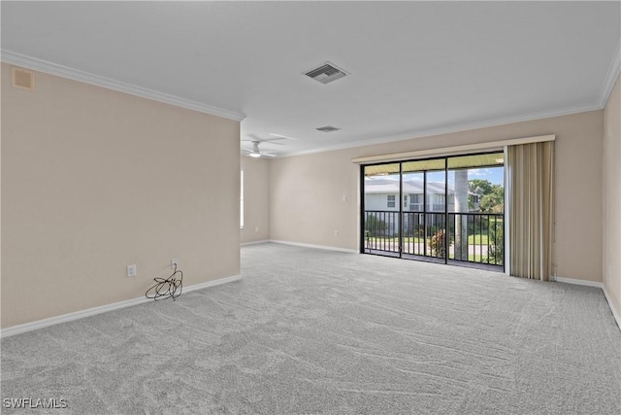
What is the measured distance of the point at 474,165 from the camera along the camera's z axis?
551 cm

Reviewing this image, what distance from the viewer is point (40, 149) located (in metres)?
2.81

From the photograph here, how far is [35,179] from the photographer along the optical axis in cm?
278

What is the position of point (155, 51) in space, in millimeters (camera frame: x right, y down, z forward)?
(-1365, -1369, 2631)

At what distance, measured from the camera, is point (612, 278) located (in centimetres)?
329

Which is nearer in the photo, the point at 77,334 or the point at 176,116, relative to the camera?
the point at 77,334

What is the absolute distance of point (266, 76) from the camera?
3145 mm

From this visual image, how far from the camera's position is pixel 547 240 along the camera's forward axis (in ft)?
14.5

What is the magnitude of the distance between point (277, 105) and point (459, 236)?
438 cm

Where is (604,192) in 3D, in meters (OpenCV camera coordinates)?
(3.88, -0.19, 3.94)

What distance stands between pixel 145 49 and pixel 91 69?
2.77 ft

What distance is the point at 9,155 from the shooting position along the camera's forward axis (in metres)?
2.64

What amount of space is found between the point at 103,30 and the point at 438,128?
16.4 ft

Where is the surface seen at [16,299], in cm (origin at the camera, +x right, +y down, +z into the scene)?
(-264, 83, 267)

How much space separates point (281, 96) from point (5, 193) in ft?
9.45

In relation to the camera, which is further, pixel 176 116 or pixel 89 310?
pixel 176 116

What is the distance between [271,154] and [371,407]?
23.0 ft

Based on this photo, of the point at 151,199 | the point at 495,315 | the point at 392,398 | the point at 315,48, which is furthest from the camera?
the point at 151,199

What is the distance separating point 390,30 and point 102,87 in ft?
9.85

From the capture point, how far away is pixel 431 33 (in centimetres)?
234

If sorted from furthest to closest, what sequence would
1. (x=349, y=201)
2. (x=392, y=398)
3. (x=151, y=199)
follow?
(x=349, y=201)
(x=151, y=199)
(x=392, y=398)

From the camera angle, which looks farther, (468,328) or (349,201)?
(349,201)

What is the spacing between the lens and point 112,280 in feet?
10.7
